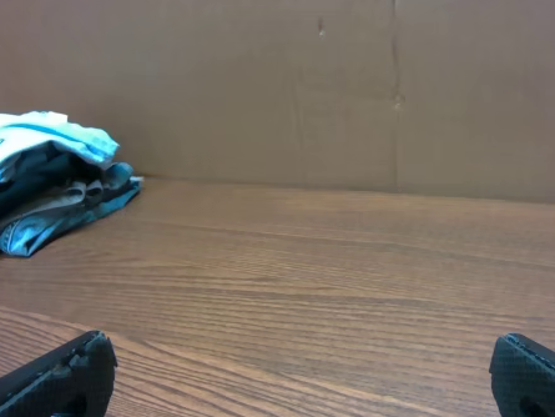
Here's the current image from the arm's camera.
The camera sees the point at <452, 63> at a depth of 20.4 inches.
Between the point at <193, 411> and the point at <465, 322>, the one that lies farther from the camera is the point at <465, 322>.
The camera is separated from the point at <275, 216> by 23.4 inches.
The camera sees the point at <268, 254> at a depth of 19.7 inches.
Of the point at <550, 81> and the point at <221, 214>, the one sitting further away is the point at <221, 214>.
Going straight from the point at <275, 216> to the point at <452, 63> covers 12.6 inches.
